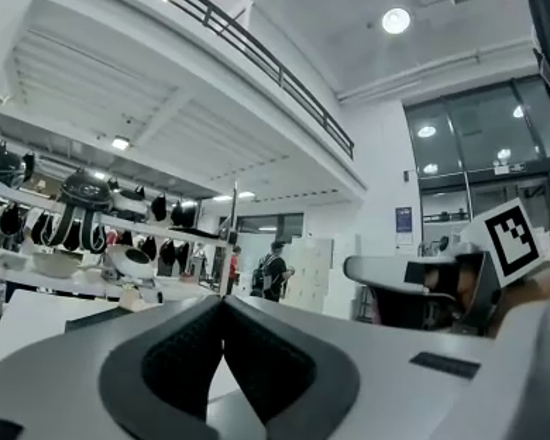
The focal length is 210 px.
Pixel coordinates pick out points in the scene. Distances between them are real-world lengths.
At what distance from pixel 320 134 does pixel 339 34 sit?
225.5 centimetres

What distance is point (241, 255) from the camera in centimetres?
611.2

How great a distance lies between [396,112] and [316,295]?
401.7 centimetres

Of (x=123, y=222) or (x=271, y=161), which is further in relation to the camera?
(x=271, y=161)

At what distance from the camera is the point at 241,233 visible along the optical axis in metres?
6.396

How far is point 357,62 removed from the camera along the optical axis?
11.838ft

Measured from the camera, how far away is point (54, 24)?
23.36 inches

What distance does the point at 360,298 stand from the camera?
3797mm

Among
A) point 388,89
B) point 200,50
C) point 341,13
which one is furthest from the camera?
point 388,89

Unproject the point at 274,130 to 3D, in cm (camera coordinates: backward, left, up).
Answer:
(-213.1, -1.8, 93.3)

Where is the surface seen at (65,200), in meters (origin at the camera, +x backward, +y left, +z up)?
(-0.759, 1.054, 0.066)

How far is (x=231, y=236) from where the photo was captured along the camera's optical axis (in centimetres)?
167.9

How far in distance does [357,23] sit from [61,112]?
4.965m

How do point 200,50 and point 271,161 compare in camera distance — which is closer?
point 200,50

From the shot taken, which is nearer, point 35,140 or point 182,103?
point 35,140

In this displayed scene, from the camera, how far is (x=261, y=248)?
5828 millimetres

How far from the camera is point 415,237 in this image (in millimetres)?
3601

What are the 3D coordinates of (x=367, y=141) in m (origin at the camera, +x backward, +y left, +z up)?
(-4.345, -2.013, 1.593)

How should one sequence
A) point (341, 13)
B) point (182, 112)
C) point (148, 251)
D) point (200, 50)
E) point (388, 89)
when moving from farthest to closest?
point (388, 89) → point (341, 13) → point (182, 112) → point (148, 251) → point (200, 50)

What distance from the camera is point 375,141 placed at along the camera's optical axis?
13.934 ft

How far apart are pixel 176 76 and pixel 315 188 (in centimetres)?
352.3

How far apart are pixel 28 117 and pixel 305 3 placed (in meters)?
3.951

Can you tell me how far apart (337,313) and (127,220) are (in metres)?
3.778
